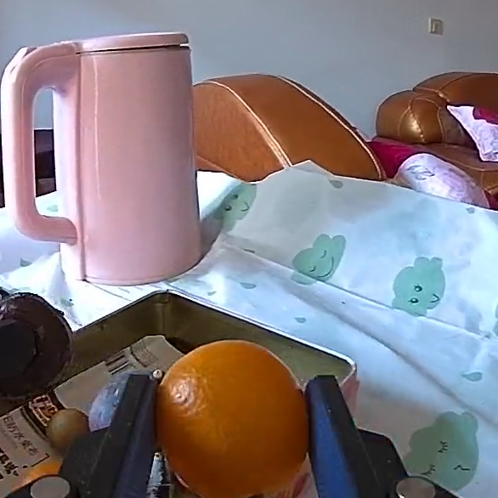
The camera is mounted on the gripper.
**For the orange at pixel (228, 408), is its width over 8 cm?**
no

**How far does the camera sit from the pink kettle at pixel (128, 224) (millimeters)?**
Estimated at 444 mm.

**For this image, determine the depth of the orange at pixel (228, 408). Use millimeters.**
109 mm.

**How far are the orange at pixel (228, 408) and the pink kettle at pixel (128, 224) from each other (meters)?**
Best guess: 0.351 m.

